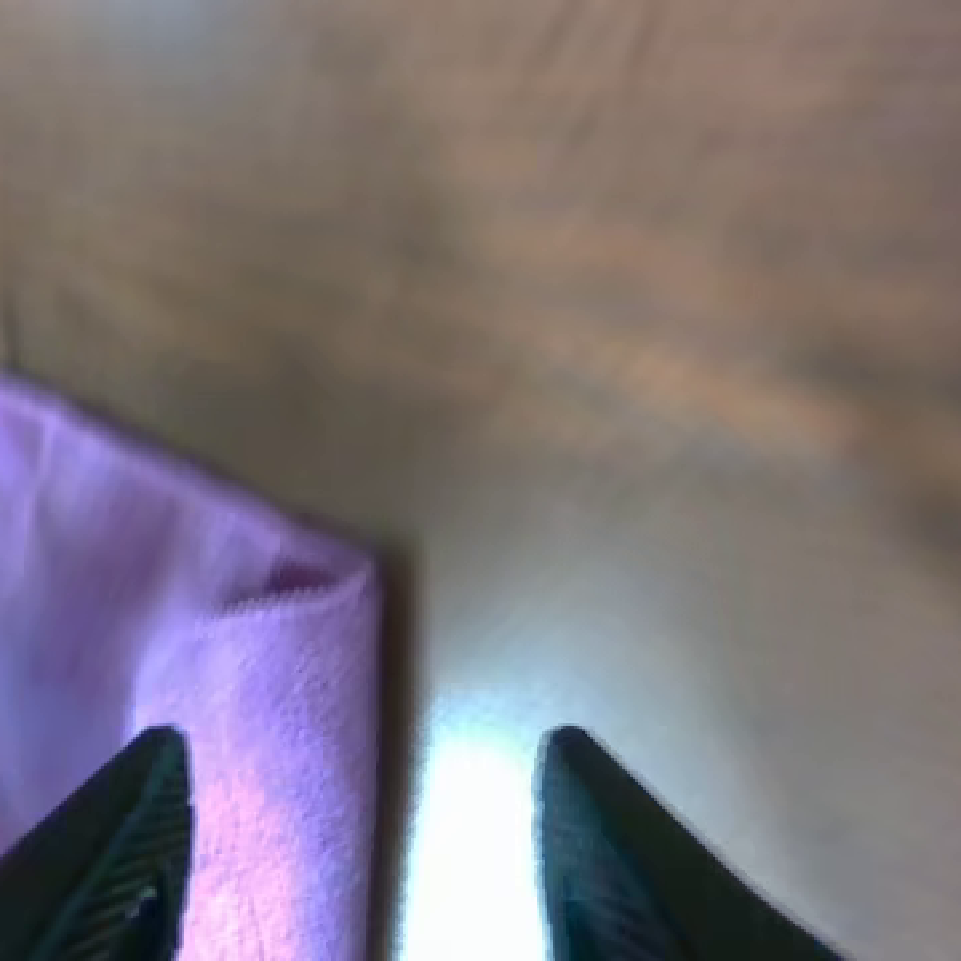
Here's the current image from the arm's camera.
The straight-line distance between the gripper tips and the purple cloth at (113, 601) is 18.0 centimeters.
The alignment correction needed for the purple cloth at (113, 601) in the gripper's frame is 7.4 centimeters to the left and 7.0 centimeters down.
